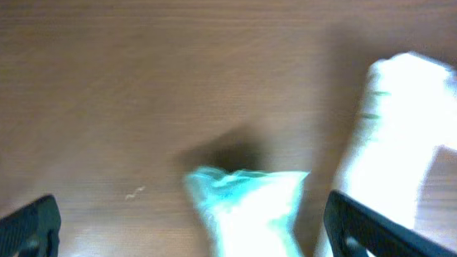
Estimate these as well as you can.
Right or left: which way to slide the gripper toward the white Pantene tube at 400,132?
right
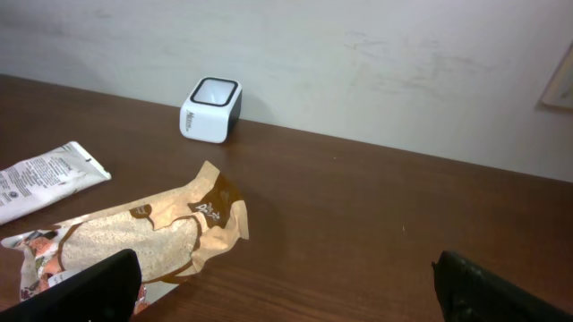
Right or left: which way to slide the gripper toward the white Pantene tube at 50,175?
left
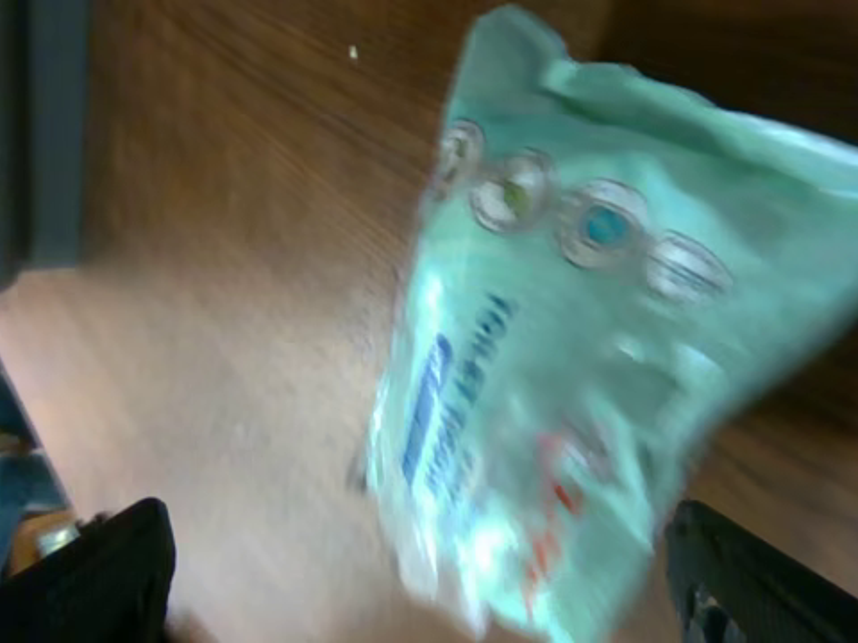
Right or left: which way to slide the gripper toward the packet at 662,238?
right
